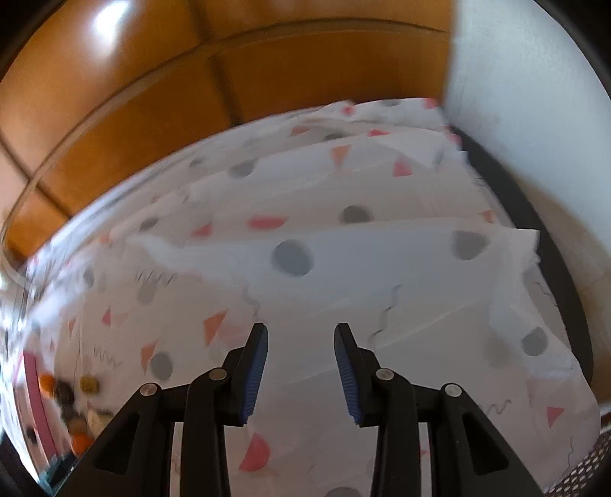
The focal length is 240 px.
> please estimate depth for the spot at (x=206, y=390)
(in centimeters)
6.7 centimeters
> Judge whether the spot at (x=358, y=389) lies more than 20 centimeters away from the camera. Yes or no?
No
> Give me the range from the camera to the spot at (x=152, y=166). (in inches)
11.3 inches
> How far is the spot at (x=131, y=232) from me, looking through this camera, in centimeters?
23.8 centimeters
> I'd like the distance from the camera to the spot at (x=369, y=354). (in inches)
3.5 inches
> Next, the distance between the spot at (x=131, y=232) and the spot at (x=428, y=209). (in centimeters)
34.6 centimeters
